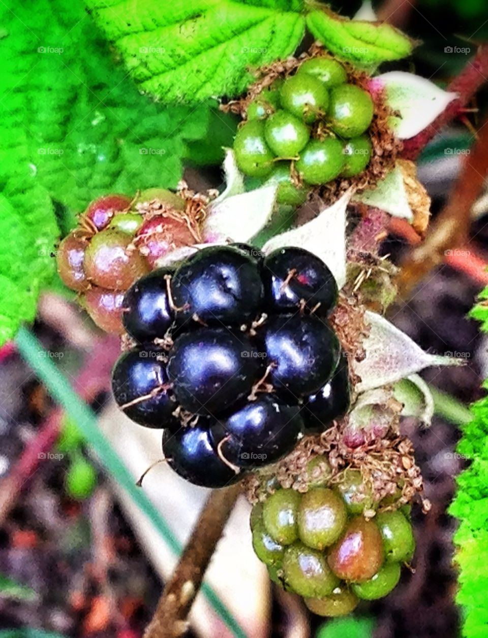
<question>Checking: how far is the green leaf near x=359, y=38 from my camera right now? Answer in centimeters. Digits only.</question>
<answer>10.2</answer>
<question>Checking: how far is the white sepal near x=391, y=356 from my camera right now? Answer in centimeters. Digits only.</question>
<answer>9.4</answer>
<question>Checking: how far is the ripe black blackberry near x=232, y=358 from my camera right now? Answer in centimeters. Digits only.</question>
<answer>8.2</answer>
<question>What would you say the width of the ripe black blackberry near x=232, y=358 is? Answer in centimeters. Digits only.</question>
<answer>1.8</answer>
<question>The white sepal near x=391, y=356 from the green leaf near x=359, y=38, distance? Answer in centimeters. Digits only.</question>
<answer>2.9</answer>
